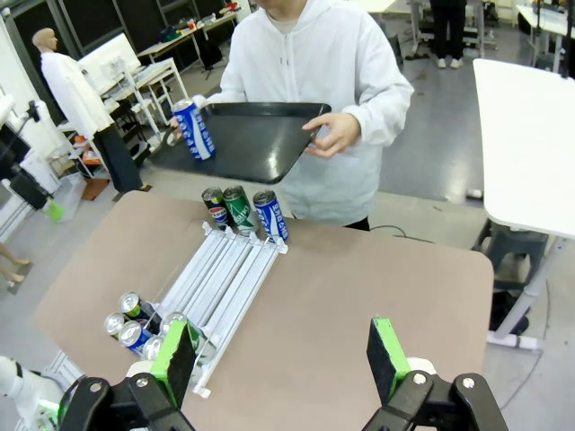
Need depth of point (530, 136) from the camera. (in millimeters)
827

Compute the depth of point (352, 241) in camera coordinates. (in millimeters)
726

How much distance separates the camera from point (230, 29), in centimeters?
513.7

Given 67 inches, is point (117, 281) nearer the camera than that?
yes

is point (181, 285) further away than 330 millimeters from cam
yes

